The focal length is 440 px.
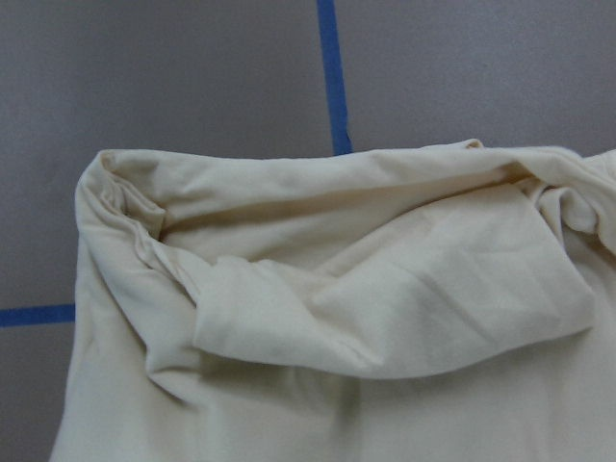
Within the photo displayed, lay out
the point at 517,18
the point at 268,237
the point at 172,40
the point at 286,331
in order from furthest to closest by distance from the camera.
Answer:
the point at 172,40, the point at 517,18, the point at 268,237, the point at 286,331

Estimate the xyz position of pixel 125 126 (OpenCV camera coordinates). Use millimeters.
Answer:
(-107, -60, 259)

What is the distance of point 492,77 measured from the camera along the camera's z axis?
0.22 m

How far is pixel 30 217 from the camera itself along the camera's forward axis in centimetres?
25.7

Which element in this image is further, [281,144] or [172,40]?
[172,40]

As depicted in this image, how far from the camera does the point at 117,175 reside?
21.7 cm

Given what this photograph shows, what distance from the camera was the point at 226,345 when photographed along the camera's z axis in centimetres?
18.6

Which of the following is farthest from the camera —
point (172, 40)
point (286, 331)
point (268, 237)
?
point (172, 40)

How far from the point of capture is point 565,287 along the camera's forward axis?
0.19 m

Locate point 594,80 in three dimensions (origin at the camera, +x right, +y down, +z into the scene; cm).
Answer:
(13.8, -7.2, 21.4)

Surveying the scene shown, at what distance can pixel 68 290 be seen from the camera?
0.794 feet

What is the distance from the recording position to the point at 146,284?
201 millimetres

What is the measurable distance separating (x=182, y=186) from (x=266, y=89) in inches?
3.01

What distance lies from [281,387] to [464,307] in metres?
0.09

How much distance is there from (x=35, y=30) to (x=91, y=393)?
23.5 centimetres

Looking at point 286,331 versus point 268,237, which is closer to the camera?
point 286,331

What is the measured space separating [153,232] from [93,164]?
0.144ft

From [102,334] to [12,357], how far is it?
7.2 centimetres

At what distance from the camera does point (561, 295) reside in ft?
0.61

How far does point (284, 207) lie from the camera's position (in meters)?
0.20

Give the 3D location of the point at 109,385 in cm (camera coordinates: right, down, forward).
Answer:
(-9.1, 7.1, 20.3)

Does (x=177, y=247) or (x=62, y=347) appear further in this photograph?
(x=62, y=347)

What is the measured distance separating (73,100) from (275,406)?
0.706 feet
